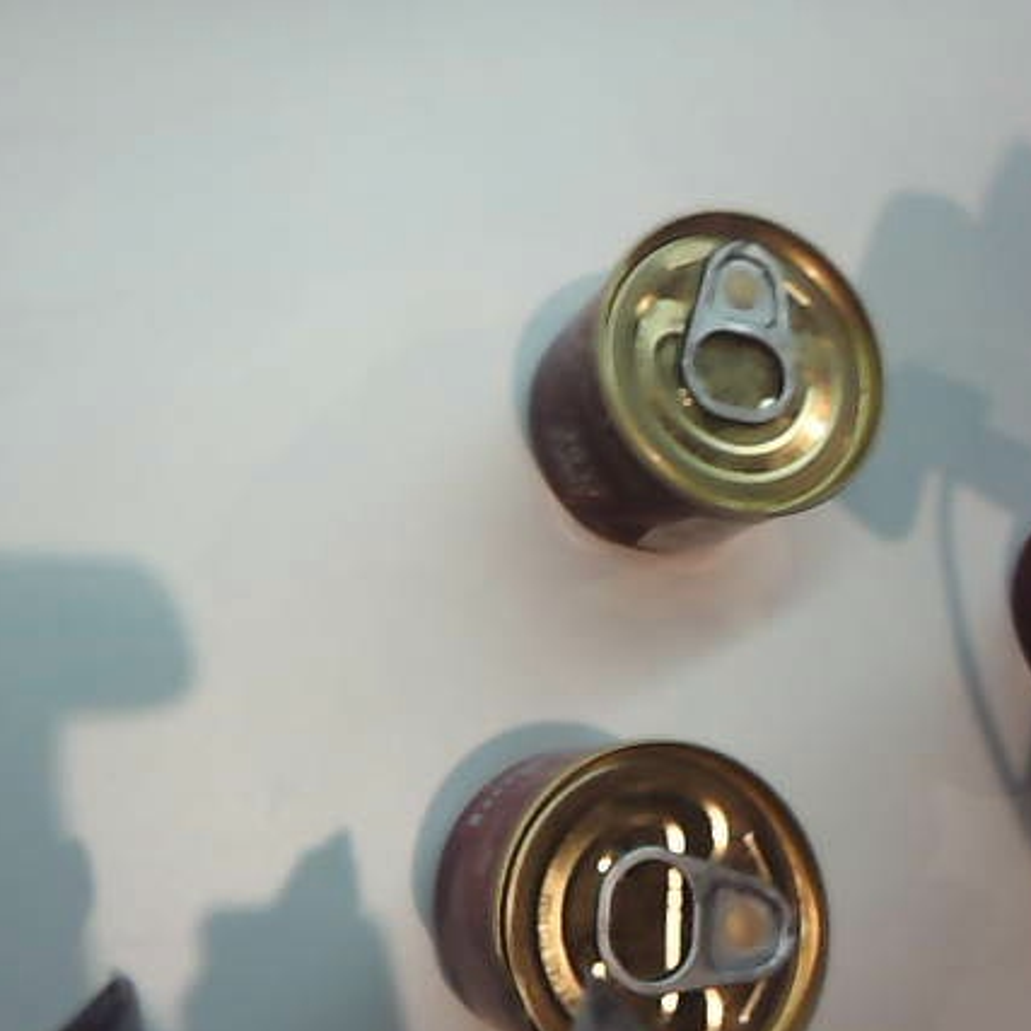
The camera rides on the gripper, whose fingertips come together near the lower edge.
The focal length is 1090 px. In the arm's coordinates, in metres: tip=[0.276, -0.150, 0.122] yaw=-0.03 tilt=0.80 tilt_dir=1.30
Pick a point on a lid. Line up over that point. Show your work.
Lid: pixel (742, 385)
Where the gripper would land: (272, 949)
Error right in the picture ~ 0.070 m
Error up in the picture ~ 0.094 m
Picture right, in the arm's axes = (cos(yaw), sin(yaw)) = (cos(-0.03), sin(-0.03)) = (1.000, -0.030)
Picture up, in the arm's axes = (-sin(yaw), cos(yaw)) = (0.030, 1.000)
Move = error right * picture right + error up * picture up = 0.070 * (1.000, -0.030) + 0.094 * (0.030, 1.000) = (0.073, 0.092) m
Target = tip + move = (0.276, -0.150) + (0.073, 0.092) = (0.349, -0.058) m
Distance to move = sqrt(0.073**2 + 0.092**2) = 0.117 m
Lined up already (within 0.02 m)? 0.117 >= 0.02, so no
